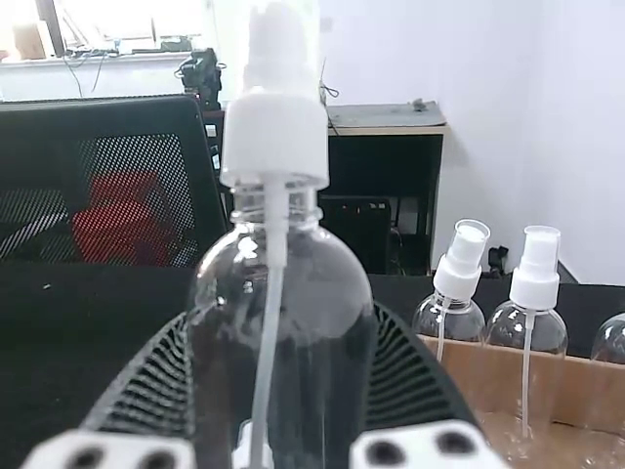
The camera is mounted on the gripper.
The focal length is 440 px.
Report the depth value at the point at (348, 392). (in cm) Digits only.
10.3
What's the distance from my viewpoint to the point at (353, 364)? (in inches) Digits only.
4.1
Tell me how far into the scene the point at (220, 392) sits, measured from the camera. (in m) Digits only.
0.098
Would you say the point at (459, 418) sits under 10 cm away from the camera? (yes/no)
Yes
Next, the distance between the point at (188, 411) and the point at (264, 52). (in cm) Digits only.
7.9
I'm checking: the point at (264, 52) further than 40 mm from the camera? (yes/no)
Yes
